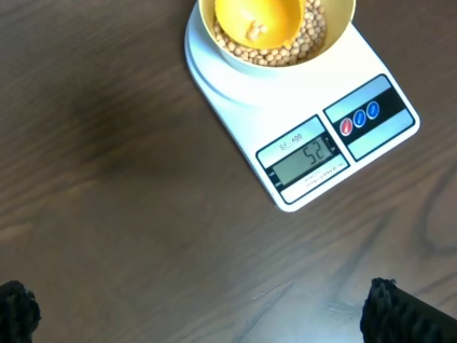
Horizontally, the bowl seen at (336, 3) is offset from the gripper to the right.
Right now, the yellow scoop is 9.7 inches from the gripper tips.
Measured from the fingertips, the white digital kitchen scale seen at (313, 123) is 10.0 inches away.
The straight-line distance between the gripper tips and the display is 9.6 inches.
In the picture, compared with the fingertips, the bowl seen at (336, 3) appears higher.
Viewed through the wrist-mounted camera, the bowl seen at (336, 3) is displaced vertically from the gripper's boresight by 3.1 inches up.
